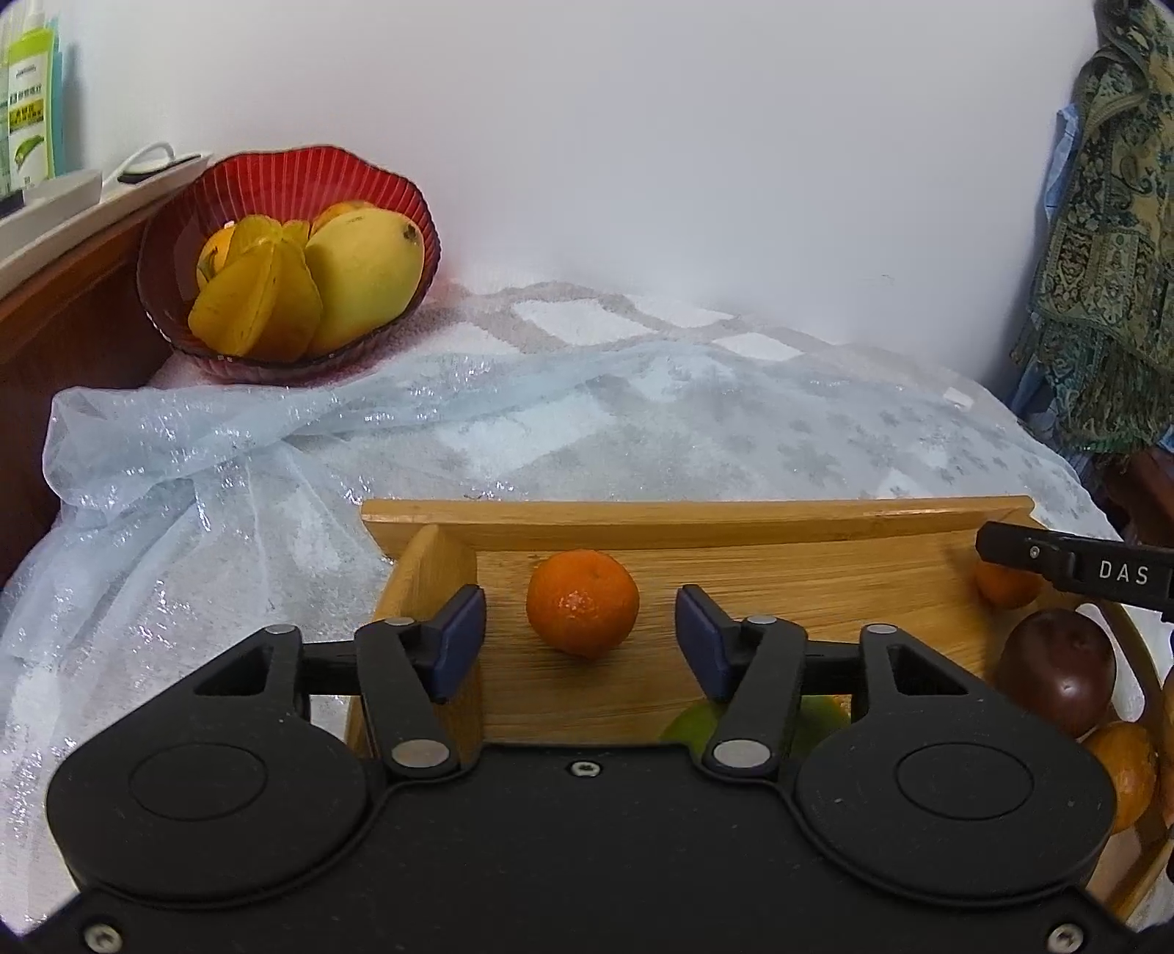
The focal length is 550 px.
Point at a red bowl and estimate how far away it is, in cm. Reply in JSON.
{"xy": [295, 183], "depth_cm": 35.0}
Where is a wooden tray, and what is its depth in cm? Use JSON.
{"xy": [833, 568], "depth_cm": 22.8}
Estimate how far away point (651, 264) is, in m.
0.508
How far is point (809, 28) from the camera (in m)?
0.351
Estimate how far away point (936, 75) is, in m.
0.367
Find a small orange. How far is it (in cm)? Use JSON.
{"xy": [580, 597], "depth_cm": 16.6}
